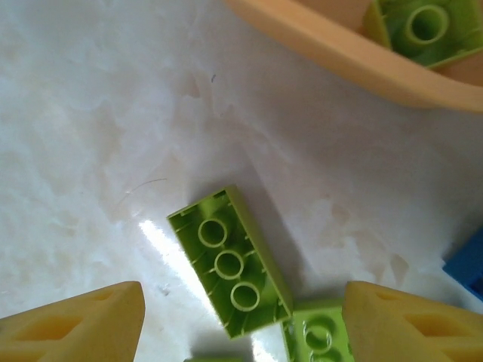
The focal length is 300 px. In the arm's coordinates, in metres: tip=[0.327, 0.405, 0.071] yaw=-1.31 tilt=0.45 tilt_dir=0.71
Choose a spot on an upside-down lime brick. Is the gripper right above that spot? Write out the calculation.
Upside-down lime brick: pixel (230, 272)
Spot straight below the gripper: (260, 260)
Error right in the image ≈ -0.014 m
Error up in the image ≈ -0.007 m
Image right, in the arm's axes = (cos(yaw), sin(yaw)) = (cos(-1.31), sin(-1.31)) = (0.258, -0.966)
Image up, in the arm's axes = (-sin(yaw), cos(yaw)) = (0.966, 0.258)
Move = error right × image right + error up × image up = -0.014 × (0.258, -0.966) + (-0.007) × (0.966, 0.258) = (-0.010, 0.012) m
Target = tip + move = (0.327, 0.405) + (-0.010, 0.012) = (0.317, 0.417) m
Distance to move = √((-0.010)² + 0.012²) = 0.016 m
Lined up (within 0.02 m)? 0.016 < 0.02, so yes
